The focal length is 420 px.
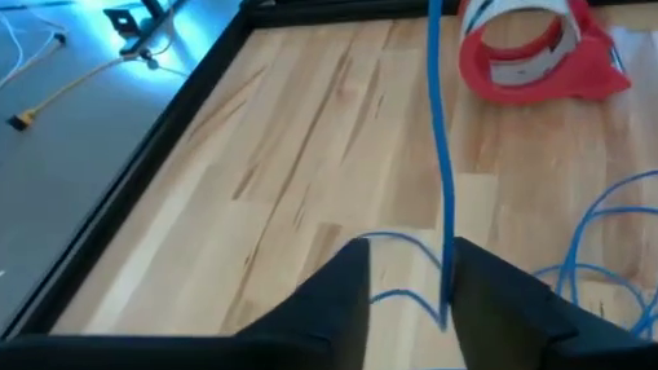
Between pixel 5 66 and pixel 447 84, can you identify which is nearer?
pixel 447 84

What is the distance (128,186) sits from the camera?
39.3 cm

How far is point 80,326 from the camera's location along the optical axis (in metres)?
0.323

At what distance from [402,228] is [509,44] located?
222 millimetres

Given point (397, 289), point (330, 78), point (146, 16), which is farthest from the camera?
point (146, 16)

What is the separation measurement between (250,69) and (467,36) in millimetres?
271

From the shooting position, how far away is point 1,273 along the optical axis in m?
1.622

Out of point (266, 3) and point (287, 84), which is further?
point (266, 3)

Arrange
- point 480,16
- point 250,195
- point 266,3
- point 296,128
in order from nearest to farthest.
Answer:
1. point 480,16
2. point 250,195
3. point 296,128
4. point 266,3

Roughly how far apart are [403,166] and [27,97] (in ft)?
9.332

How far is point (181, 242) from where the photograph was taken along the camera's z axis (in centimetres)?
34.9

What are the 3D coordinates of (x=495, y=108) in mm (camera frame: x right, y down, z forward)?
(141, -65, 343)

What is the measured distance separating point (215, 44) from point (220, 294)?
32.0 centimetres

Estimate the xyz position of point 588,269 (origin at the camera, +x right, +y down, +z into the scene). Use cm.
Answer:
(15.8, 5.1, 24.0)

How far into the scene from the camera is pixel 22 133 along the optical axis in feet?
7.424

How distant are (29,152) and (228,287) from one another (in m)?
2.292

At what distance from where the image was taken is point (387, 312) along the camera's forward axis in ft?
0.858

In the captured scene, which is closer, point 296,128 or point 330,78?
point 296,128

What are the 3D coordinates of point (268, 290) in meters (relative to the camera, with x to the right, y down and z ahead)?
(-0.042, 0.074, 0.297)

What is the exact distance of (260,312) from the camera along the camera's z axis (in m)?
0.288

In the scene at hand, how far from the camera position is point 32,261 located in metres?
1.619

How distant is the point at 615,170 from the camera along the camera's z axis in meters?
0.276

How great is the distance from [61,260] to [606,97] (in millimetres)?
456
